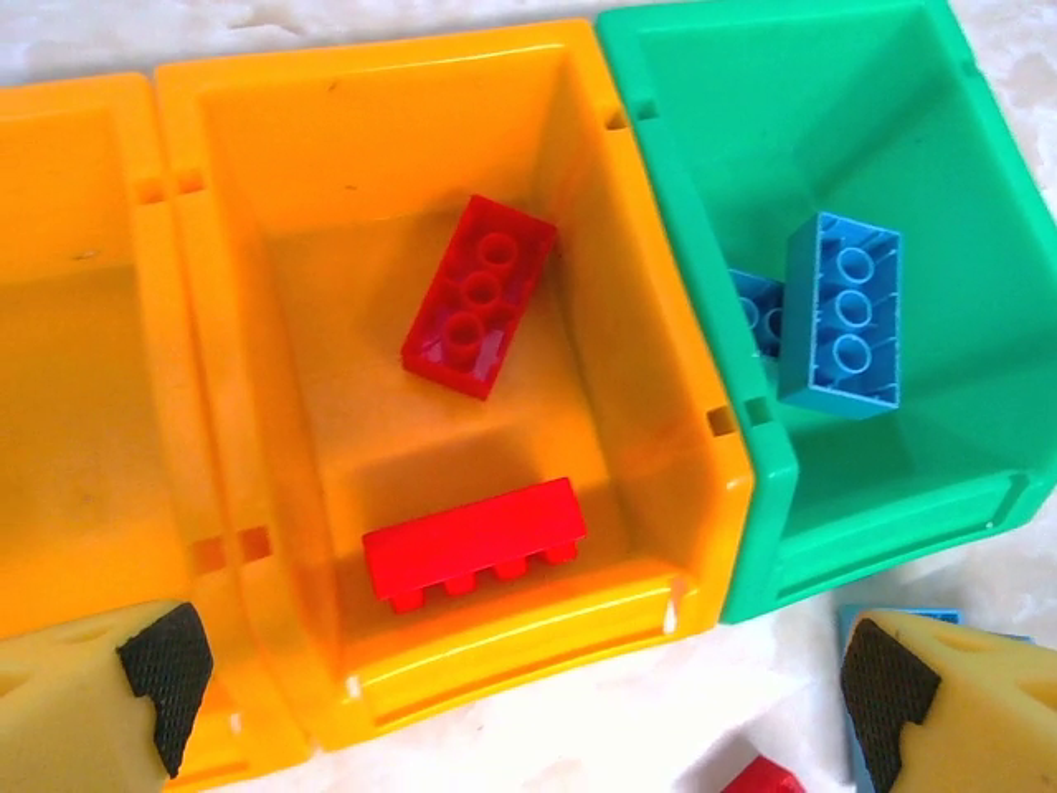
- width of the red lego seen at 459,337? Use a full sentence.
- From the image, the width of the red lego seen at 459,337 is estimated at 1.2 in.
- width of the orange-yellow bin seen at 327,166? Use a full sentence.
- From the image, the width of the orange-yellow bin seen at 327,166 is estimated at 4.7 in.
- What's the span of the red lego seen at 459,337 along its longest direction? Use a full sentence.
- In the real world, the longest dimension of the red lego seen at 459,337 is about 2.6 in.
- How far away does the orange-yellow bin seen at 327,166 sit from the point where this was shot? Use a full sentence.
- In camera coordinates, the orange-yellow bin seen at 327,166 has a depth of 8.1 in.
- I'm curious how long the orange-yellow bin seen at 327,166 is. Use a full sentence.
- The estimate for the length of the orange-yellow bin seen at 327,166 is 7.1 in.
